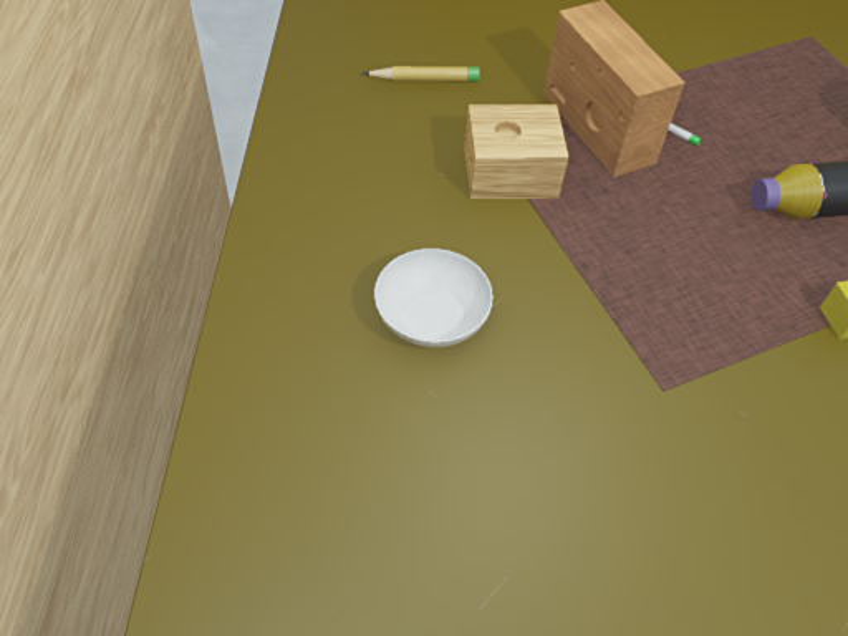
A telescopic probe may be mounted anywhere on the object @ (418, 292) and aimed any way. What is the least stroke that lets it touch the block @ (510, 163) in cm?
9.7 centimetres
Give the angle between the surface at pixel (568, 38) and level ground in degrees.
89 deg
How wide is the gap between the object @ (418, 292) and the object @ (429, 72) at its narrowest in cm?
26.6 centimetres
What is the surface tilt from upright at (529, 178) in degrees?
0 deg
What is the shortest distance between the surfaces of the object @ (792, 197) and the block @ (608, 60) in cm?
9.5 centimetres
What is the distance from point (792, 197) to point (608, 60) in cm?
21.5 centimetres
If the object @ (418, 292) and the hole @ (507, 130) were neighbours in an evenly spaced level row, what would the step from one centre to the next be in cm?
19.4 centimetres
